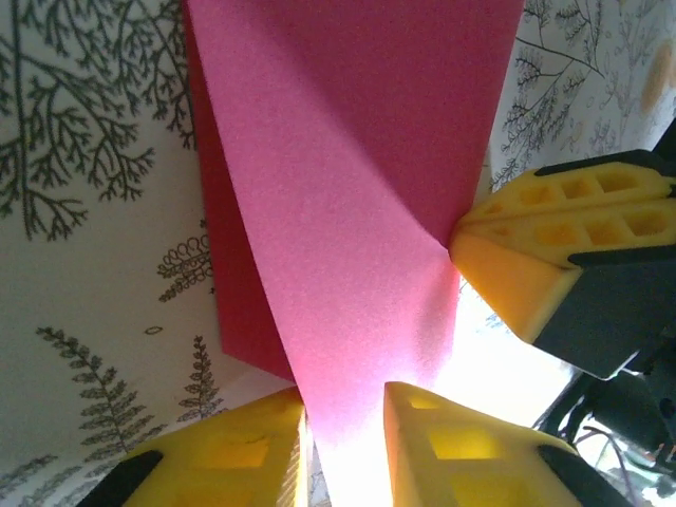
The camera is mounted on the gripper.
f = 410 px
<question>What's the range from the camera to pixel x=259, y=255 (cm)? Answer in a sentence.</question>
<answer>The camera sees pixel x=259, y=255 at a depth of 9.0 cm.</answer>
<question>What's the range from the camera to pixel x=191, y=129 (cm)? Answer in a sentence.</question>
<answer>The camera sees pixel x=191, y=129 at a depth of 7.2 cm.</answer>
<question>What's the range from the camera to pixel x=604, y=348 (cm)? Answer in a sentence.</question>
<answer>The camera sees pixel x=604, y=348 at a depth of 12.5 cm.</answer>
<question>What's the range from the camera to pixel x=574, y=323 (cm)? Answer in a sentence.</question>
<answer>The camera sees pixel x=574, y=323 at a depth of 12.0 cm.</answer>
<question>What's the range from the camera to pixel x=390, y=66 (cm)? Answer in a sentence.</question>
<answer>The camera sees pixel x=390, y=66 at a depth of 9.4 cm.</answer>
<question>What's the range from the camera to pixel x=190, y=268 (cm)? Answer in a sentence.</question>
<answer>The camera sees pixel x=190, y=268 at a depth of 8.2 cm.</answer>
